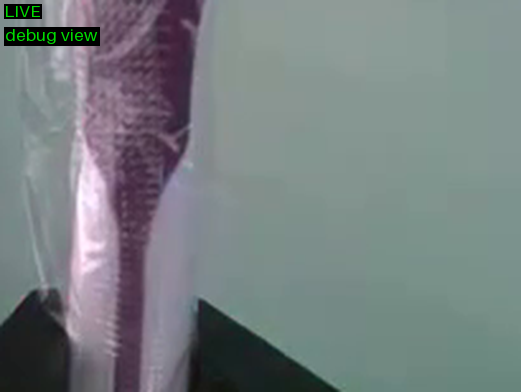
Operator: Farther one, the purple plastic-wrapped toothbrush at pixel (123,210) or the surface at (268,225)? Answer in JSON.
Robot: {"estimate": "surface at (268,225)"}
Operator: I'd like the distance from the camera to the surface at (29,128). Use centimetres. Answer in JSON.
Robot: {"estimate_cm": 15.7}
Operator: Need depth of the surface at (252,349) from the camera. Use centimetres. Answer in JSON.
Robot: {"estimate_cm": 9.0}
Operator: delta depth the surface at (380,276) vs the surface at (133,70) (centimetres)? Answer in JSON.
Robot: {"estimate_cm": 7.1}
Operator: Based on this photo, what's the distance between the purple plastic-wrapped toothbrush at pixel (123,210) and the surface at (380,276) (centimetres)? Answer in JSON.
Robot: {"estimate_cm": 7.9}
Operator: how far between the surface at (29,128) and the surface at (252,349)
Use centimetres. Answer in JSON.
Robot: {"estimate_cm": 8.6}
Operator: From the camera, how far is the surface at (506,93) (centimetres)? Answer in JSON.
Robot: {"estimate_cm": 15.3}
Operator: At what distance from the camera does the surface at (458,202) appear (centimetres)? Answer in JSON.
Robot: {"estimate_cm": 15.6}
